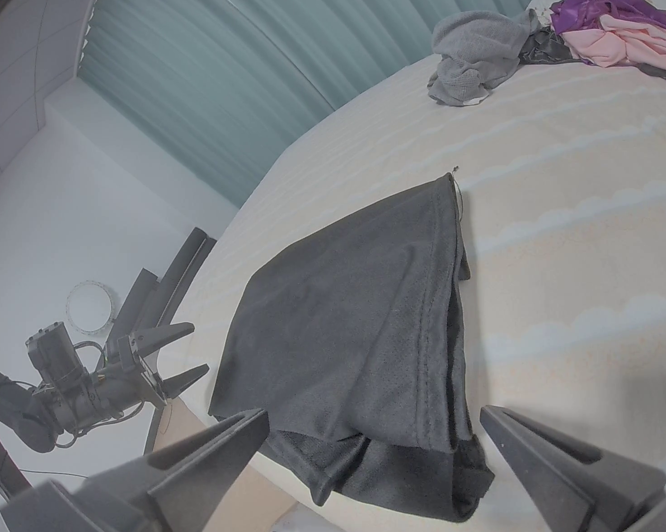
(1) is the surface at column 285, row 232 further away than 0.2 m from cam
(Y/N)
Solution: Y.
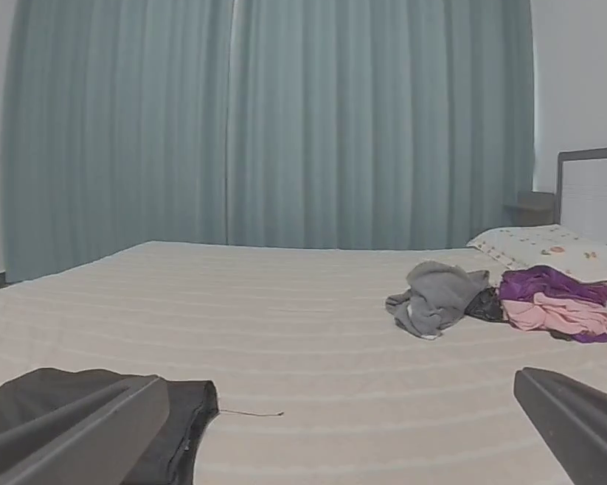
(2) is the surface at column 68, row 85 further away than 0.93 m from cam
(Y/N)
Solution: Y.
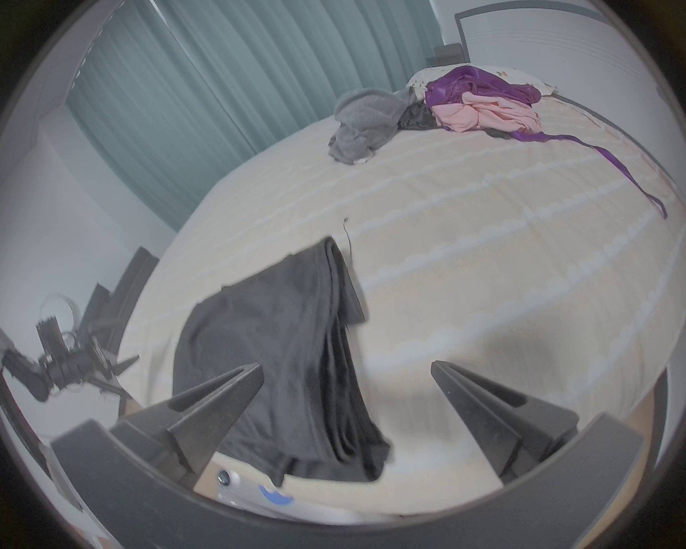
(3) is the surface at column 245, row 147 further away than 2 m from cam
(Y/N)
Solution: N.
